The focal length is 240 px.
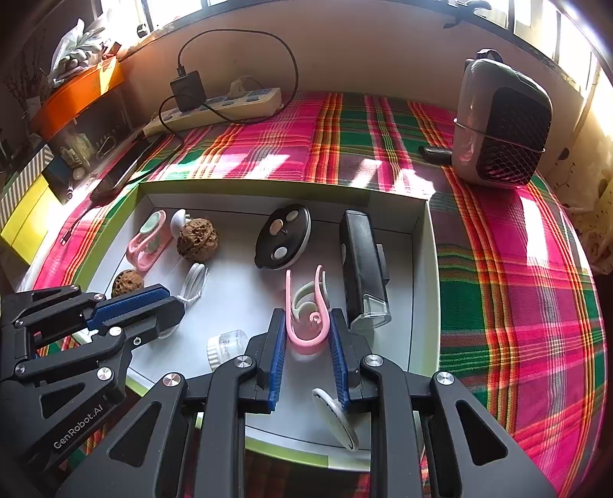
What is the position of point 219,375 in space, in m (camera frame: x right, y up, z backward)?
(-0.029, -0.040, -0.070)

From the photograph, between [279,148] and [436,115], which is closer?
[279,148]

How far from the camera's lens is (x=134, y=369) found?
0.385 ft

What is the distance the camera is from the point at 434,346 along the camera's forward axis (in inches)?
3.44

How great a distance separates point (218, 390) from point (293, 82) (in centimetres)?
45.7

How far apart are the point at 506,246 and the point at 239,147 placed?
0.294 m

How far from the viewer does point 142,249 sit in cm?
14.9

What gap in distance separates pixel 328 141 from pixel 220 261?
0.178 m

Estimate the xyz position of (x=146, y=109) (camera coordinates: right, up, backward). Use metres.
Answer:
(-0.382, 0.356, -0.390)

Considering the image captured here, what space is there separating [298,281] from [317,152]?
0.483 ft

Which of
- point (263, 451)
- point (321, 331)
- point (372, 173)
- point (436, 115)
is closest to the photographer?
point (263, 451)

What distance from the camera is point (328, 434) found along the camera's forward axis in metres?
0.095

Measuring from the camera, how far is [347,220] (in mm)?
133

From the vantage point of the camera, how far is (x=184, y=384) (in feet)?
0.209

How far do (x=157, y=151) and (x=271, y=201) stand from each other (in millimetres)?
276

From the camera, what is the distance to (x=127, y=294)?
0.111m

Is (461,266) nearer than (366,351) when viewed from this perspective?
No

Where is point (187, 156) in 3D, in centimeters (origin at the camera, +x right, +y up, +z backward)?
(-15.1, 12.9, -25.6)

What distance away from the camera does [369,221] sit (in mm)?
136

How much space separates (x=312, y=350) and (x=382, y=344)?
43mm

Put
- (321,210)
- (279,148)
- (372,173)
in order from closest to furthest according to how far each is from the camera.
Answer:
(321,210) → (372,173) → (279,148)

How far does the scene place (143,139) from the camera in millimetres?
317

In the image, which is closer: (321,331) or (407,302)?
(321,331)
